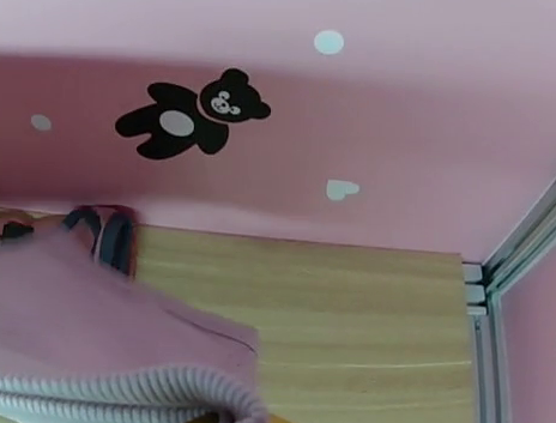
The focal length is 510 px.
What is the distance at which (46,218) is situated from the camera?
0.569 meters

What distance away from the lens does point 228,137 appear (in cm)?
45.4

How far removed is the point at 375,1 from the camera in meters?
0.329

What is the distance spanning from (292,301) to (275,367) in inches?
3.10

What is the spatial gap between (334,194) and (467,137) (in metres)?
0.150

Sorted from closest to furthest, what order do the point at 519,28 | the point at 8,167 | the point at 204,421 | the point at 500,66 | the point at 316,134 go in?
the point at 204,421 → the point at 519,28 → the point at 500,66 → the point at 316,134 → the point at 8,167

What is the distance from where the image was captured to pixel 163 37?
1.190 ft

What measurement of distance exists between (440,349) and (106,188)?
0.415 m

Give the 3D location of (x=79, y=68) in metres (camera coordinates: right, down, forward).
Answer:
(-0.165, -0.119, 0.388)

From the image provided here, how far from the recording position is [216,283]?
55.4 cm

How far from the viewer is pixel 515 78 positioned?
0.375 metres

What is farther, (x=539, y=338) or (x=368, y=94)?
(x=539, y=338)

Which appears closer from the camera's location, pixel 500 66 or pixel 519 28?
pixel 519 28

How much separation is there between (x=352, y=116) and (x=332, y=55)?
0.068m

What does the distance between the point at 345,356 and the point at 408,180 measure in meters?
0.196

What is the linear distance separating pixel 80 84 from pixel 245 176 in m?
0.183

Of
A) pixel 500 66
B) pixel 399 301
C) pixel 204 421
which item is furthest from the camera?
pixel 399 301

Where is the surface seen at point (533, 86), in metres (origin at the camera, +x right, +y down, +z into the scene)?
(0.222, -0.103, 0.380)

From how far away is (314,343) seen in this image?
1.739 ft

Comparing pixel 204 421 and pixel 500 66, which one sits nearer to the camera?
pixel 204 421

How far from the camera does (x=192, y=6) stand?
0.339 meters

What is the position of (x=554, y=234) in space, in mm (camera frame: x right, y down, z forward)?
(311, 28, 499)

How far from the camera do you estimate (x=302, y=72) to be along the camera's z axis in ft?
1.271
